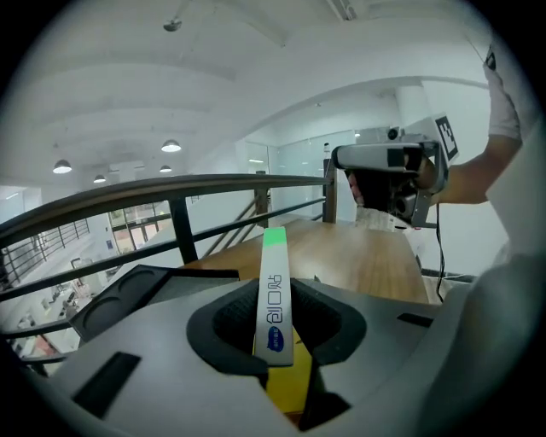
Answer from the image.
Query: please estimate depth for the spot at pixel (305, 265)
Result: 339mm.
Query: distance from camera to the black railing at (170, 192)?
Result: 340mm.
Query: Which object lies further away from the lens, the spot at pixel (300, 142) or the spot at pixel (389, 235)?
Result: The spot at pixel (300, 142).
Query: How far into the scene is the spot at pixel (325, 189), counting from the camera?
Result: 1396mm.
Query: Tell me which of the spot at pixel (339, 120) and the spot at pixel (305, 235) is more distant from the lens.
Result: The spot at pixel (339, 120).
